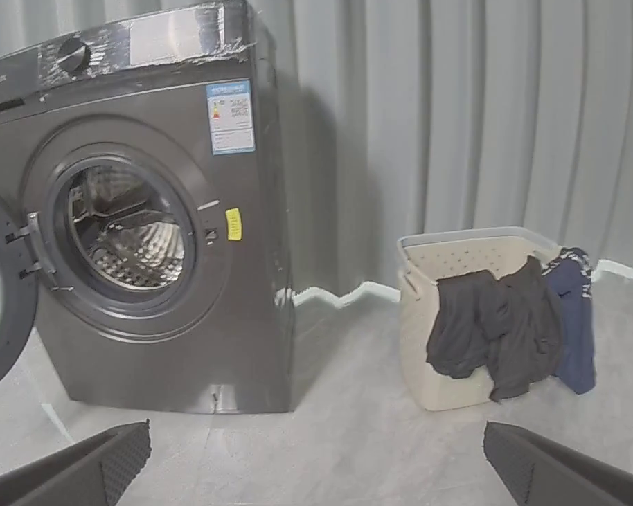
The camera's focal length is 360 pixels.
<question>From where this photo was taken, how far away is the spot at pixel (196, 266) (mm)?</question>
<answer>635</answer>
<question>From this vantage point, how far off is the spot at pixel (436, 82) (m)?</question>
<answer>1.012</answer>
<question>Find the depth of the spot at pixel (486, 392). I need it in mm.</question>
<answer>751</answer>
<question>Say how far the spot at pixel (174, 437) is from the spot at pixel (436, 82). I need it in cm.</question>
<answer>119.9</answer>
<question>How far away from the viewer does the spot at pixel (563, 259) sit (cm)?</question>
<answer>65.7</answer>
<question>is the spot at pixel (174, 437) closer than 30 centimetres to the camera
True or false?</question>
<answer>False.</answer>
